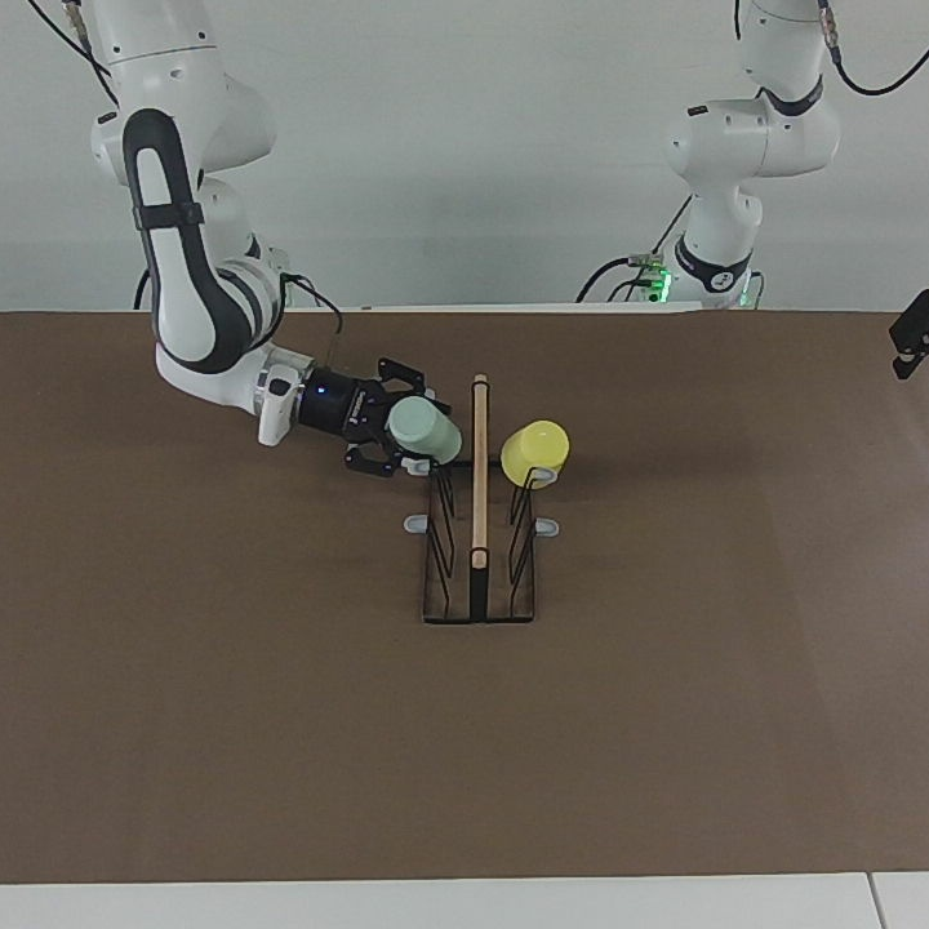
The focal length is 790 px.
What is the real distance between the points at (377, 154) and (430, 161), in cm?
11.5
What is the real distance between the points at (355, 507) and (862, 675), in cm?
64.3
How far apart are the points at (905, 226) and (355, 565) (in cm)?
167.3
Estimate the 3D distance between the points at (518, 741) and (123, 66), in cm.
79.5
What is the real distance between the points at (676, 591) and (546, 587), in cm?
16.0
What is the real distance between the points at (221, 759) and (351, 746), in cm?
13.9
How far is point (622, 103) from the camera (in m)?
1.633
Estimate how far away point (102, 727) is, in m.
0.866
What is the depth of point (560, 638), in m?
0.937
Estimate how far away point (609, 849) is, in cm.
80.1
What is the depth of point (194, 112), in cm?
77.8
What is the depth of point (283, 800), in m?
0.825
